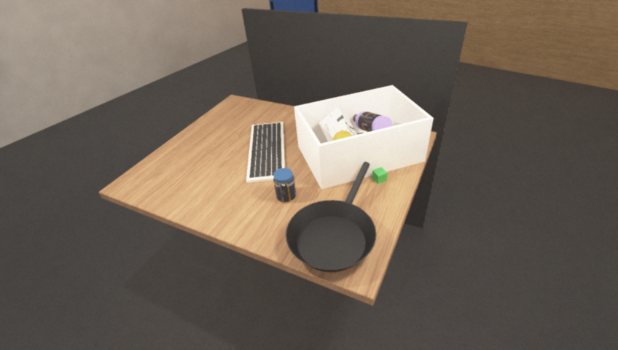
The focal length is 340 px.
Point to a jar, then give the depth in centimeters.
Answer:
[284, 184], 101.7 centimeters

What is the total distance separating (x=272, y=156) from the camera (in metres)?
1.23

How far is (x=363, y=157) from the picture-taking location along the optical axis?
107.7 centimetres

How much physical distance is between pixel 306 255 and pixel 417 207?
1.14m

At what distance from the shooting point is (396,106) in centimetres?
125.3

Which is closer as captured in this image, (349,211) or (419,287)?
(349,211)

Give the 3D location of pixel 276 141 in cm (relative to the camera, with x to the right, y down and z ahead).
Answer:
(-12.5, -13.0, 131.2)

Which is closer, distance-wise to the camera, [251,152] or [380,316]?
[251,152]

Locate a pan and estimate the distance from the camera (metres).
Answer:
(332, 232), 0.957 metres

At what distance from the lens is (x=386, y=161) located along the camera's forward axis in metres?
1.12

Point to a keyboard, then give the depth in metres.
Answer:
[265, 152], 1.255 metres

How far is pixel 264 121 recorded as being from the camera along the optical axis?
1.46 metres

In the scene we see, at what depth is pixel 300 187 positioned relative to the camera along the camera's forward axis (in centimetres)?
111.6

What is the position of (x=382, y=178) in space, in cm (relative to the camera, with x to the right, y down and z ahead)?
(23.8, 1.1, 109.6)

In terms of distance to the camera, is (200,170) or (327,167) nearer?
(327,167)

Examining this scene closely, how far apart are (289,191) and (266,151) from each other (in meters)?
0.28

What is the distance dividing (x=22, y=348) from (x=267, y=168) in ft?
4.86

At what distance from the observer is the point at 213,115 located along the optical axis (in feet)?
5.02

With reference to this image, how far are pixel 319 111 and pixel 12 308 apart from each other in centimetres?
185.5

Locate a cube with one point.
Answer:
(380,175)

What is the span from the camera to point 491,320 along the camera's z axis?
1516 mm
